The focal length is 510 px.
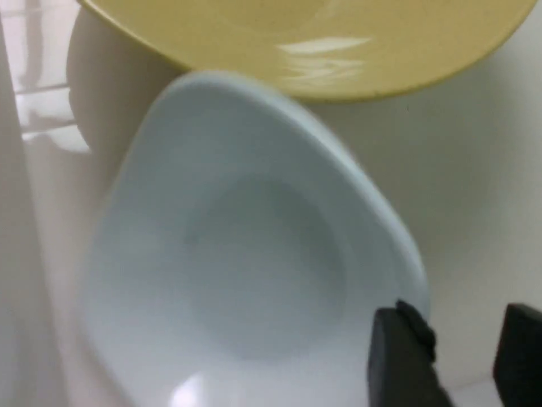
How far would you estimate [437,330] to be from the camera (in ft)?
0.792

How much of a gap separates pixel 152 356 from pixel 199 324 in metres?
0.025

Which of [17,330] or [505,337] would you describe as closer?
[505,337]

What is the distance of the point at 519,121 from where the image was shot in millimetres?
284

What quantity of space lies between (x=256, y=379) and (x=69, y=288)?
3.79 inches

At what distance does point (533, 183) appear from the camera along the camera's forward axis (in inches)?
10.75

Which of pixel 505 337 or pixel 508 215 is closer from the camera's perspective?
pixel 505 337

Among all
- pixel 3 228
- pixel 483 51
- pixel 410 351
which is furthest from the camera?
pixel 3 228

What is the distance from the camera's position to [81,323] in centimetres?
23.1

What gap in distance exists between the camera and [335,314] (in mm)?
233

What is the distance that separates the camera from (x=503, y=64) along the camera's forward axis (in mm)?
294

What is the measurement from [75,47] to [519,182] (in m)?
0.244

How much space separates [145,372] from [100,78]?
150 mm

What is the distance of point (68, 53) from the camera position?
0.269 meters

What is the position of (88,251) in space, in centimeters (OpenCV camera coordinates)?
(-8.2, 2.2, 22.9)

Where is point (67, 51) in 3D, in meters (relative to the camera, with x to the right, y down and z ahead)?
(-0.106, -0.079, 0.269)

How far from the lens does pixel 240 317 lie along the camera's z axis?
23.7cm

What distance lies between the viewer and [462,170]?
0.883 ft

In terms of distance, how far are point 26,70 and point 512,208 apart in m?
0.259

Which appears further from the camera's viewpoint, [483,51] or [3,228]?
[3,228]

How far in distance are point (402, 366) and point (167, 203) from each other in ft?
0.549

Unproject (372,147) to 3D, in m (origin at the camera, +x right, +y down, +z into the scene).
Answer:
(0.052, -0.029, 0.265)

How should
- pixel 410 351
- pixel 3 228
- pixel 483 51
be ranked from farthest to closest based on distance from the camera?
1. pixel 3 228
2. pixel 483 51
3. pixel 410 351
